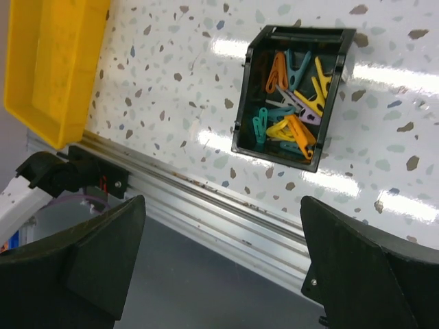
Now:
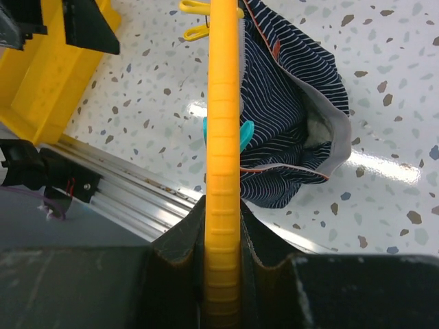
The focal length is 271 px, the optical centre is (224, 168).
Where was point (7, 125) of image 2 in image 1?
[33, 129]
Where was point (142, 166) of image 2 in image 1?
[166, 161]
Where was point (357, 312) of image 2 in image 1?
on the gripper
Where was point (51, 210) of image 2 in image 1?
[92, 205]
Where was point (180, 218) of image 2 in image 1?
[213, 214]
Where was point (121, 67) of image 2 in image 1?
[124, 51]
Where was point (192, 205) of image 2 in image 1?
[223, 199]
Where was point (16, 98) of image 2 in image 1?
[34, 95]
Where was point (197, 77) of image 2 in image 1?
[208, 57]
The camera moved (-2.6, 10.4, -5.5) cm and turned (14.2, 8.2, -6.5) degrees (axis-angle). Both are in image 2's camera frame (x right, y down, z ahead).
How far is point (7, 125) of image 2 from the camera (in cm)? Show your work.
In image 1: (33, 129)
Lens distortion: small
With the camera's turn undone = (33, 129) rotated by (-14.2, -8.2, 6.5) degrees = (-26, 170)
Parallax in y = 170 - 125 = 45 px
Pixels from centre = 170 - 168 = 2 px
Depth = (focal length * move down - pixels from centre * move ahead) / parallax = (271 * 10.4 - 2 * (-5.5)) / 45 = (2818.4 - (-11)) / 45 = 2829.4 / 45 = 62.9 cm
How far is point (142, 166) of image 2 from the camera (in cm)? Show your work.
In image 1: (166, 161)
Lens distortion: small
With the camera's turn undone = (166, 161) rotated by (-14.2, -8.2, 6.5) degrees = (119, 221)
Parallax in y = 221 - 166 = 55 px
Pixels from centre = 221 - 168 = 53 px
Depth = (focal length * move down - pixels from centre * move ahead) / parallax = (271 * 10.4 - 53 * (-5.5)) / 55 = (2818.4 - (-291.5)) / 55 = 3109.9 / 55 = 56.5 cm
